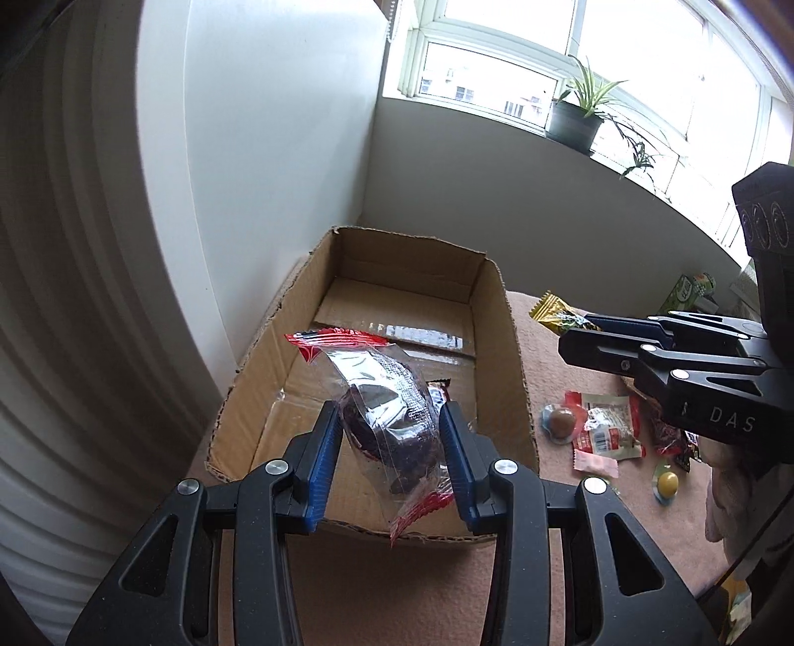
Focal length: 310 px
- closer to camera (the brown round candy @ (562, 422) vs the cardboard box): the brown round candy
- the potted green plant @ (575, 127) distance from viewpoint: 53 cm
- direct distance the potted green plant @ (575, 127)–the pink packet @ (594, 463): 76 cm
